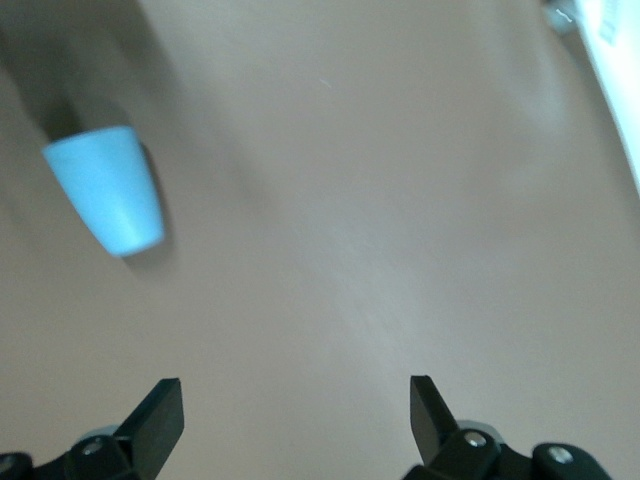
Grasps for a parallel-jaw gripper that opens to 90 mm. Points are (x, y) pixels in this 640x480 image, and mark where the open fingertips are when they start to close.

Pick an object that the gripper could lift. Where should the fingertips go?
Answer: [[70, 210], [159, 180]]

